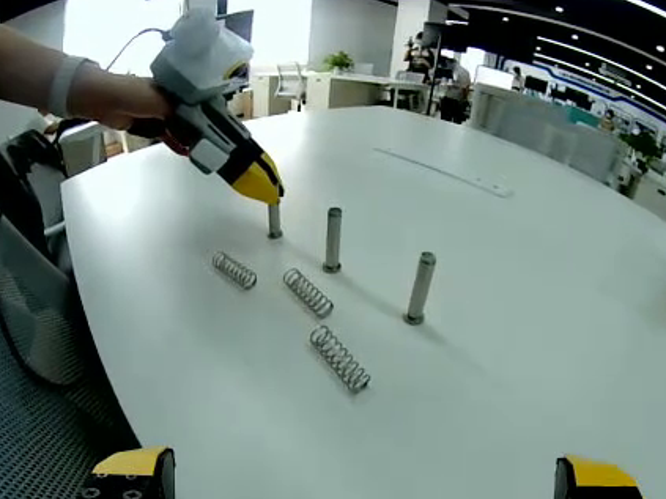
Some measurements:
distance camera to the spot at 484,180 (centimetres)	56.9
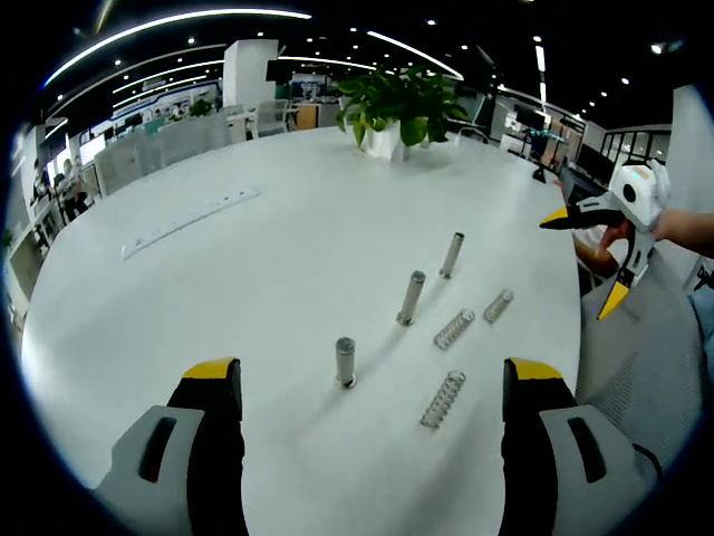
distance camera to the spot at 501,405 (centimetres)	14.9
